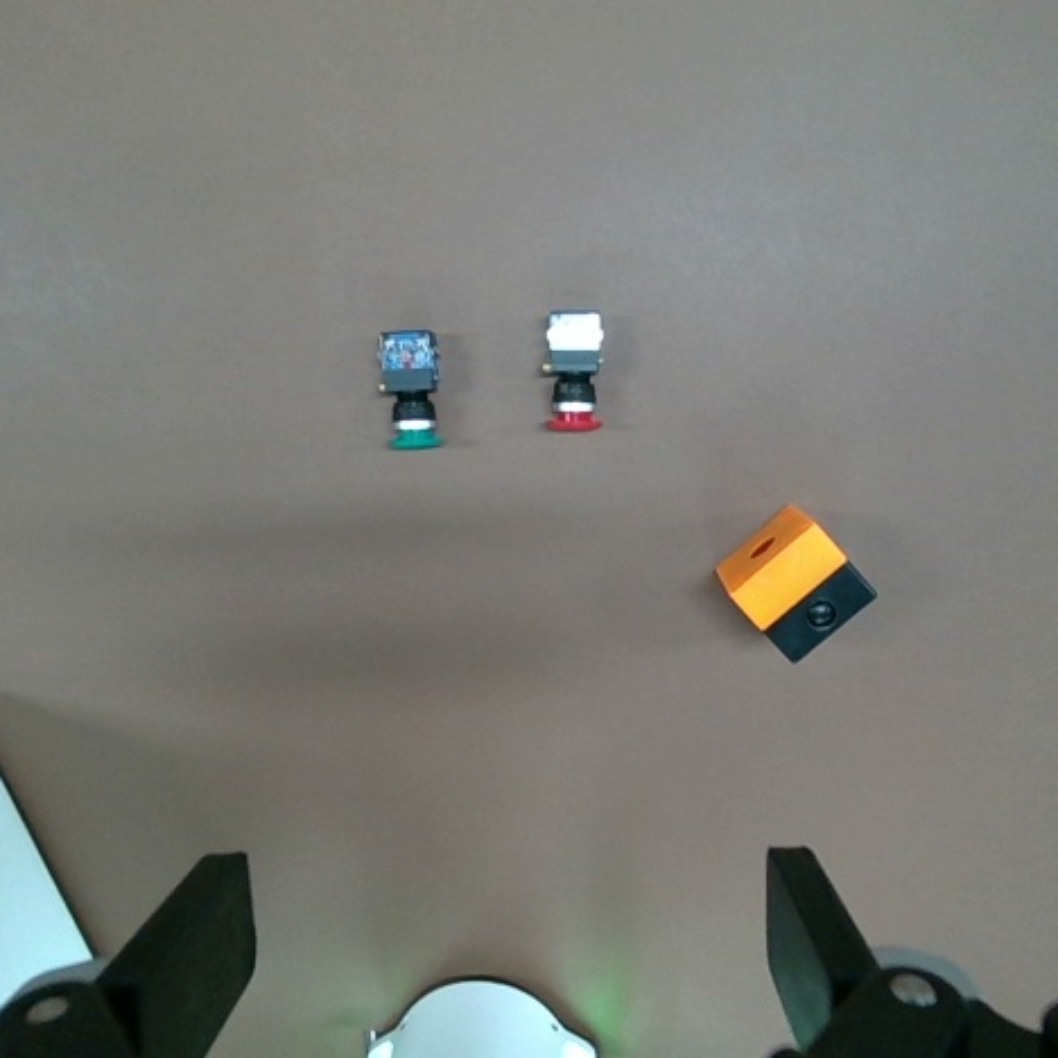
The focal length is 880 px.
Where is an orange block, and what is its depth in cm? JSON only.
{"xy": [792, 554], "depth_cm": 55.7}
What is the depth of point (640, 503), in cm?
62.9
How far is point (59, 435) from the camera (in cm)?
62.8
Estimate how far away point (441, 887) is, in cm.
70.4
